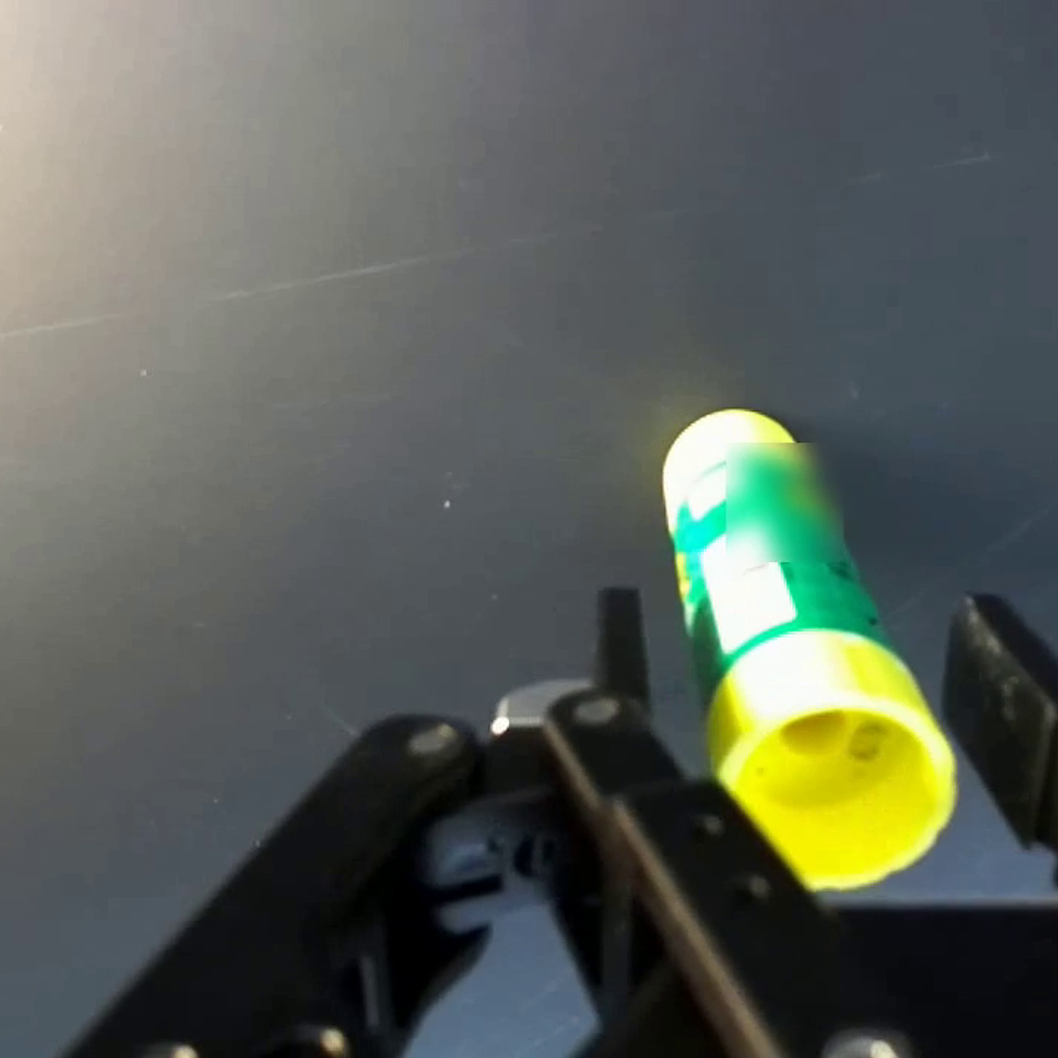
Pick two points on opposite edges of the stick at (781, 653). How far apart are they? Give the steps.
Actual size ≈ 2.7 cm
Edges: (702, 690), (875, 610)
Apparent size = sqrt((875 - 702)^2 + (690 - 610)^2) = 191 px
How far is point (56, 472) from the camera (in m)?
0.241
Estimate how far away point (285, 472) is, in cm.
24.1
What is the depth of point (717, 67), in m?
0.207
